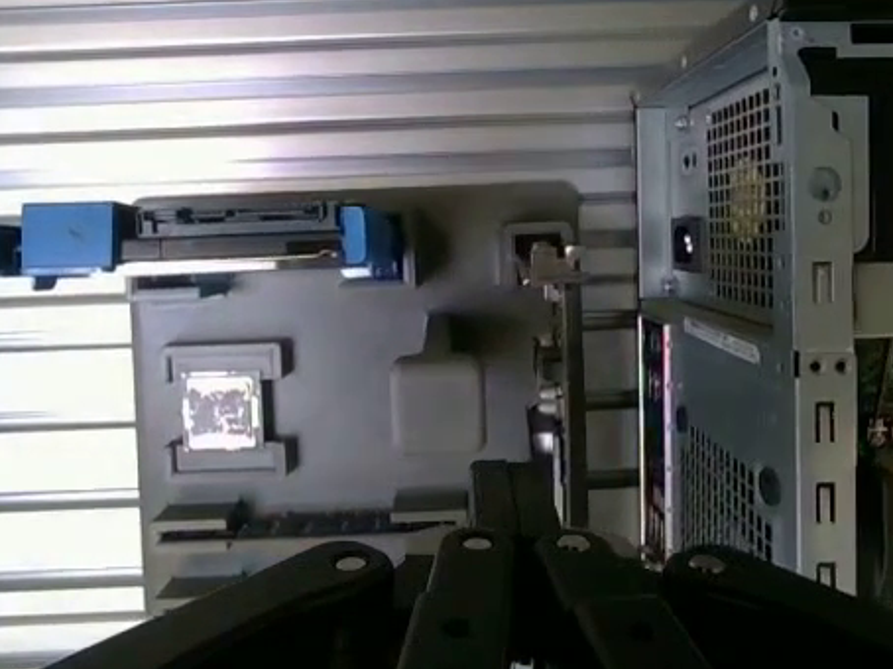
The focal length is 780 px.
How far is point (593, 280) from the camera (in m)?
0.38
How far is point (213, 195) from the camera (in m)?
0.38
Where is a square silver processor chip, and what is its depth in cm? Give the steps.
Position in the image: (223, 410)
Edges: (181, 411), (262, 411)
Span in pixels = 262 − 181 = 81 px
Real span ≈ 3.7 cm
Depth = focal length × real span ÷ span in pixels = 780 × 3.7 ÷ 81 = 35.6 cm
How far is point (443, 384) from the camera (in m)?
0.23
